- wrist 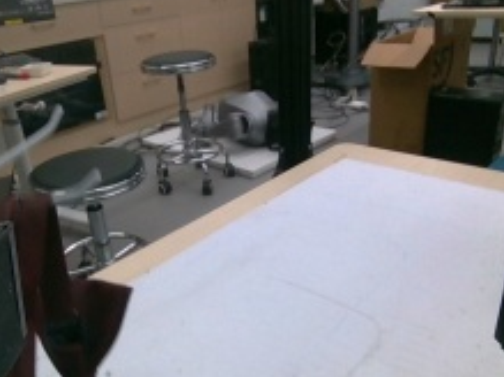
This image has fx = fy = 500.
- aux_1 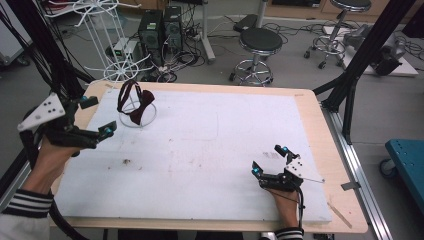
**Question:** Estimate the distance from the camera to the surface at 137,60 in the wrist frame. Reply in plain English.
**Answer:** Relative to the camera, the surface at 137,60 in the wrist frame sits at a depth of 3.12 m.

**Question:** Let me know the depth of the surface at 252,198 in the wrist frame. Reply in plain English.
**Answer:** From the lens, the surface at 252,198 in the wrist frame is about 0.73 m away.

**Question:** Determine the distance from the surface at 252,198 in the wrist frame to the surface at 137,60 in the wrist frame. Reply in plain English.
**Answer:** distance from the surface at 252,198 in the wrist frame to the surface at 137,60 in the wrist frame is roughly 2.62 m

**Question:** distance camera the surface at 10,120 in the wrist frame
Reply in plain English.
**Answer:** Along the camera's viewing axis, the surface at 10,120 in the wrist frame is 1.91 m out.

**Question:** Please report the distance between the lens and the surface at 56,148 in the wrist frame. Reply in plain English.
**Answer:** The surface at 56,148 in the wrist frame has a depth from the camera of 2.83 m.

